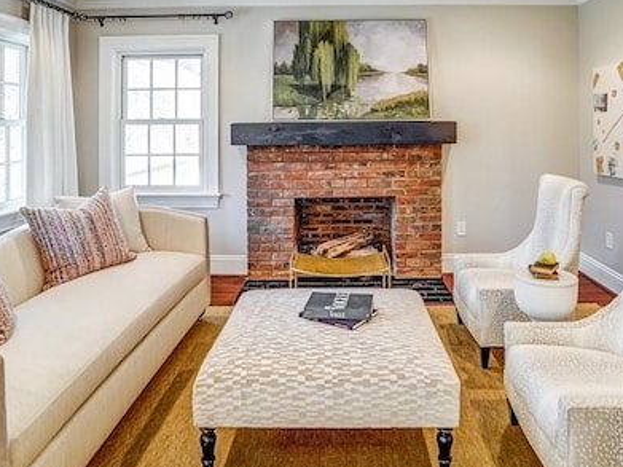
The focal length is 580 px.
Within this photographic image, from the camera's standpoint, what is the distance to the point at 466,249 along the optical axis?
5.13 m

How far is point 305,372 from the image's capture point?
216 cm

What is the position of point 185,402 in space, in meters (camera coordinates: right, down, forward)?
(-0.59, 0.79, 2.83)

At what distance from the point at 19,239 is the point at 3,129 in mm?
1603

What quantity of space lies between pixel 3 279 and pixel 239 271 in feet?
8.33

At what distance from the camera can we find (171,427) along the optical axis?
259 centimetres

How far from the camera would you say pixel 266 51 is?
4.90 metres

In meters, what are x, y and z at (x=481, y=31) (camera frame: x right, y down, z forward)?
(1.47, -1.75, 4.86)

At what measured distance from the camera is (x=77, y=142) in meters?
5.12

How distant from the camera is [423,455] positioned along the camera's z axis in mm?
2332

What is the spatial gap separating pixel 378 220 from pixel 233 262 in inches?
52.8

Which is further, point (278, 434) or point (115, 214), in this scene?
point (115, 214)

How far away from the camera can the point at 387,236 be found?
17.0 feet

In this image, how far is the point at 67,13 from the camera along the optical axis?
465cm

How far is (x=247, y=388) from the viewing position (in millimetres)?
2144

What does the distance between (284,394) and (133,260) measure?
183 centimetres

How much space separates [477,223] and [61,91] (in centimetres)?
362

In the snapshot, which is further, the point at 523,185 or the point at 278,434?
the point at 523,185

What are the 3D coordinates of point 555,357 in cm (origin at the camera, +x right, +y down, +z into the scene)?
(92, 46, 219)

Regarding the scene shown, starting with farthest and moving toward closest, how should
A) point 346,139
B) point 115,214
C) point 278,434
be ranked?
point 346,139 → point 115,214 → point 278,434

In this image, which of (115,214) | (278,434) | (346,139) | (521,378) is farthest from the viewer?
(346,139)

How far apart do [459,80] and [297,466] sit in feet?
12.1

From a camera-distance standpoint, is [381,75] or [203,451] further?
[381,75]
